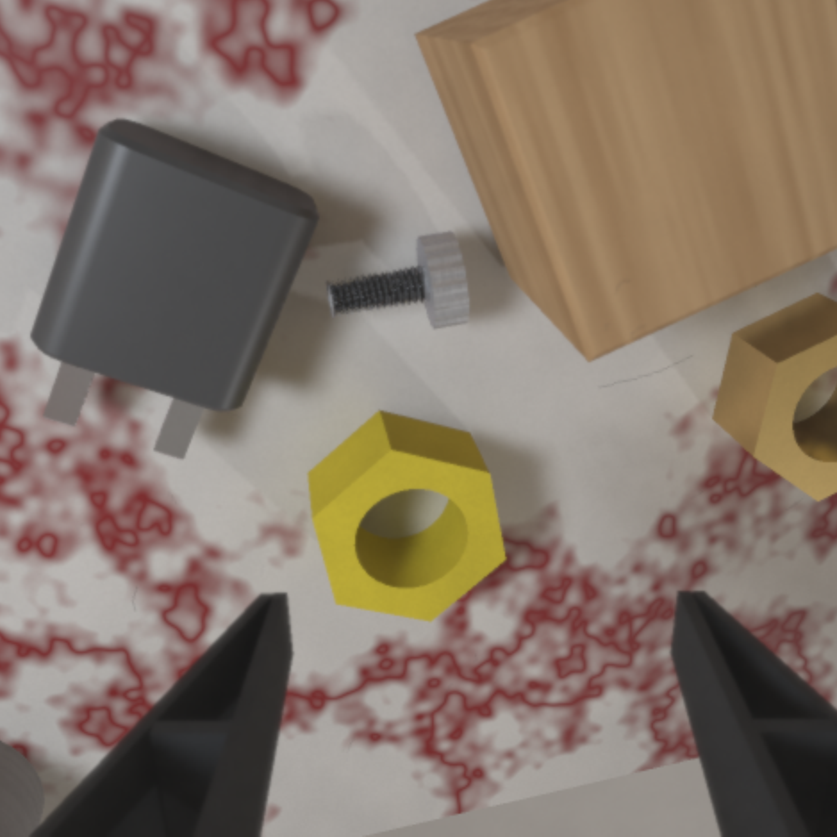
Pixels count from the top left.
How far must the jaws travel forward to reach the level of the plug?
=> 0.063 m
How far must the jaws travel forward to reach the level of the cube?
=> 0.049 m
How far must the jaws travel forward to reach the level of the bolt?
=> 0.081 m
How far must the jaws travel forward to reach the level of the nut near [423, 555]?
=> 0.082 m
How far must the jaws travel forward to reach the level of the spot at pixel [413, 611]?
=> 0.070 m
